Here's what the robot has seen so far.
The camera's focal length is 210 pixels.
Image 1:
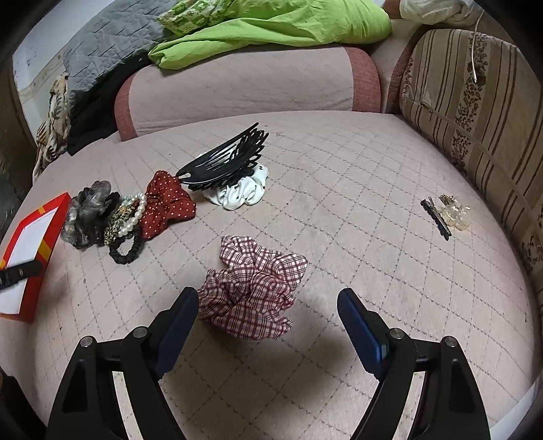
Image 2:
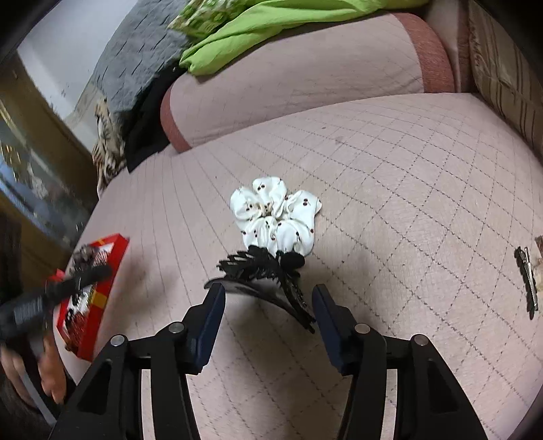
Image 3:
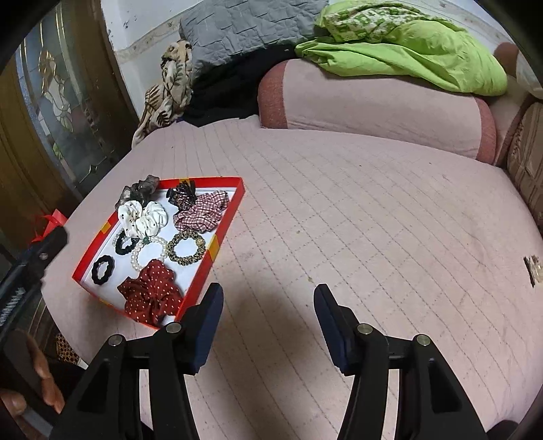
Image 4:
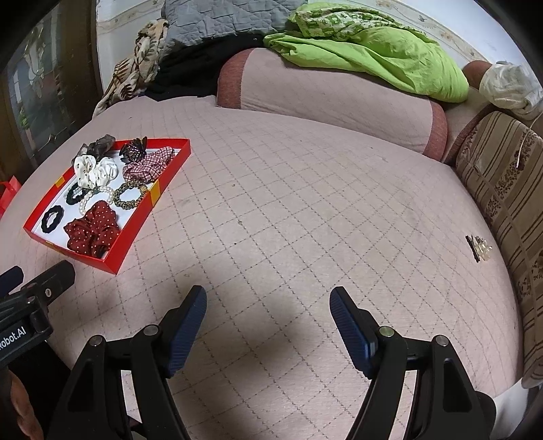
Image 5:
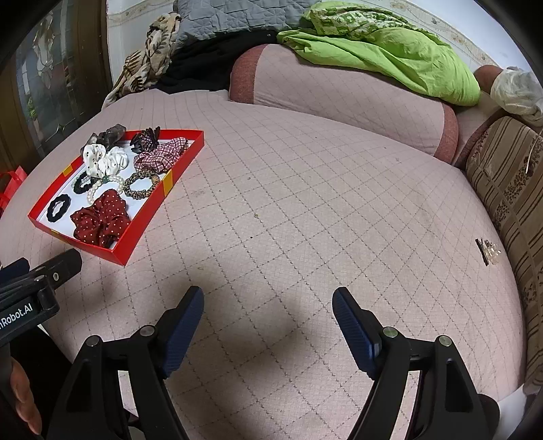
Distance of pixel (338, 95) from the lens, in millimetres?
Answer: 483 mm.
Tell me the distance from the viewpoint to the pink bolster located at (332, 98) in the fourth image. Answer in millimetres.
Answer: 495 mm.
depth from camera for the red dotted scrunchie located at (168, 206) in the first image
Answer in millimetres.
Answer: 219 mm.
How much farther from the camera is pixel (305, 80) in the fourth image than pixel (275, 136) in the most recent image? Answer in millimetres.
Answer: 88 mm.
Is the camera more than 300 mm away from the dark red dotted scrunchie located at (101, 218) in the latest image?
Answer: No.
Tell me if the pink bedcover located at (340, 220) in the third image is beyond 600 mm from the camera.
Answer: No.
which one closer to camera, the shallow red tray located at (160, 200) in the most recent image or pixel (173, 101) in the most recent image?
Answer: The shallow red tray located at (160, 200) in the most recent image.
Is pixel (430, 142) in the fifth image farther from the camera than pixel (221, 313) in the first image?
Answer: Yes.
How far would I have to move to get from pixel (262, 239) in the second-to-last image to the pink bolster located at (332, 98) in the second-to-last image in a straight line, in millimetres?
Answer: 511 mm.
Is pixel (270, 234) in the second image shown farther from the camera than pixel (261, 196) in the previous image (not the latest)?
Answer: No.
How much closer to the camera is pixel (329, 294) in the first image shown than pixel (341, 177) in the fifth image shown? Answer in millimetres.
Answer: 163 mm.
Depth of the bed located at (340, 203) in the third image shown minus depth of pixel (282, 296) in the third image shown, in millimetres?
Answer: 84 mm.
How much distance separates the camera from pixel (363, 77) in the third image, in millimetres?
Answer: 400 mm.
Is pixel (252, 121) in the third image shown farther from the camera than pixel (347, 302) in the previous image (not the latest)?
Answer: Yes.
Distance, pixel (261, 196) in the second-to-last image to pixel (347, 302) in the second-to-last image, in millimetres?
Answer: 223 mm.
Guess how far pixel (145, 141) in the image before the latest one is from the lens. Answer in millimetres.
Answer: 284 mm.
